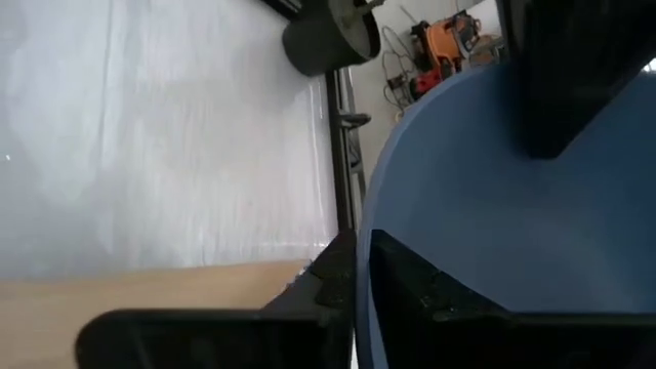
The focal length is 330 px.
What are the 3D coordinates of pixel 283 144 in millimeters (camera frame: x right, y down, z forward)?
(-63, -51, 413)

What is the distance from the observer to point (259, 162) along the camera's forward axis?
374 mm

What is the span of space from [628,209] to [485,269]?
6.9 centimetres

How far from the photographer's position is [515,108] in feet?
0.424

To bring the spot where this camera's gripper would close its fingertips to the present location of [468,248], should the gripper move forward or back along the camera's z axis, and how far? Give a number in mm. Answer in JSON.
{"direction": "forward", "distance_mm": 26}

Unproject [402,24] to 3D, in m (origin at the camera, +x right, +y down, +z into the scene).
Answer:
(0.674, -1.594, 3.243)

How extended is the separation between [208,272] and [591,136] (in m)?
0.249

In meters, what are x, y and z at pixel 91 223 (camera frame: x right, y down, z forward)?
(-0.174, 0.028, 0.234)

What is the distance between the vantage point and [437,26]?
3086 millimetres

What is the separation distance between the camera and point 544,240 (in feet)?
0.472

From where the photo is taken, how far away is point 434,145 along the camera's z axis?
0.120 meters

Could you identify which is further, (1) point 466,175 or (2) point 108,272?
(2) point 108,272

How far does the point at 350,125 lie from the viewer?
50.3 cm

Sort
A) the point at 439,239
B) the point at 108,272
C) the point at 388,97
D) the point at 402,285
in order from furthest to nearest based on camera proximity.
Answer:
1. the point at 388,97
2. the point at 108,272
3. the point at 439,239
4. the point at 402,285

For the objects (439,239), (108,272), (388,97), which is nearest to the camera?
(439,239)

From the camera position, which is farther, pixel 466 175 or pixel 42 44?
pixel 42 44

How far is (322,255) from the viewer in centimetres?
8.2

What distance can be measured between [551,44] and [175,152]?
0.949 feet

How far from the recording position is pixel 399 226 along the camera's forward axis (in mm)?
117

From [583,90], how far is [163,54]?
33.4 centimetres

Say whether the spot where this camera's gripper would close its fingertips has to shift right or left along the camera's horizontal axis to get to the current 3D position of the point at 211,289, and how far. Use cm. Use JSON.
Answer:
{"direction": "left", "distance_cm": 10.3}

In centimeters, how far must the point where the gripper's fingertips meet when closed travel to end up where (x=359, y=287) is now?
2.8

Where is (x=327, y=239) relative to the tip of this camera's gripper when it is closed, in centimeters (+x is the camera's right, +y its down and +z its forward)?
(-1.9, 5.3, 32.4)

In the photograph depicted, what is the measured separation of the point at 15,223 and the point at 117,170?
0.070m

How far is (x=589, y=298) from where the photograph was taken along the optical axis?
14.0cm

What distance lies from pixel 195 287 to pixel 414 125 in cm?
20.6

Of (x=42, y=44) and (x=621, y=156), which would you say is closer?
(x=621, y=156)
